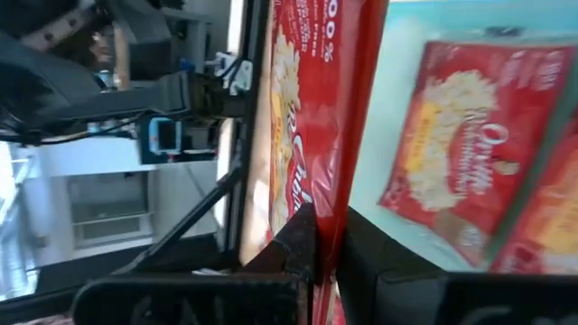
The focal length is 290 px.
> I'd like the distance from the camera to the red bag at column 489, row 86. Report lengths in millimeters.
207
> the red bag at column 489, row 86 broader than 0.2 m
no
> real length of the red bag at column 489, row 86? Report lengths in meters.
0.150
